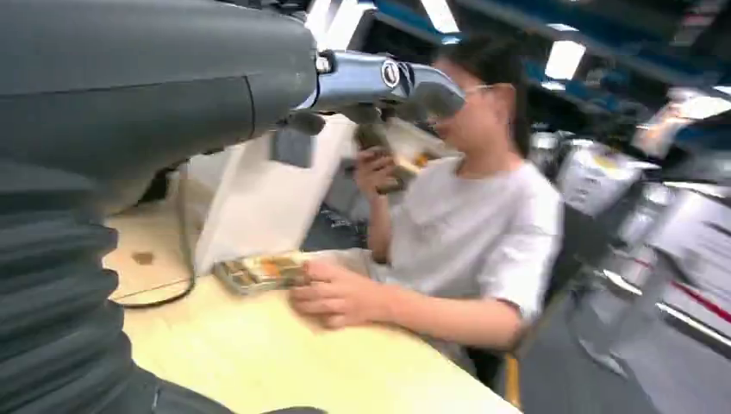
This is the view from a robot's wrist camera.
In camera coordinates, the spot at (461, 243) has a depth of 66.4 cm.
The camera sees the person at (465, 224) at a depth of 66.5 cm.
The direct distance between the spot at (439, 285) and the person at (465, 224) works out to 12.1 cm.
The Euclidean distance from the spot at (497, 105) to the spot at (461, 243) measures 25.0 cm.
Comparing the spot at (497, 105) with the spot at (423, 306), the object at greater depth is the spot at (497, 105).
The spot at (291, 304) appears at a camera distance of 47.9 cm.
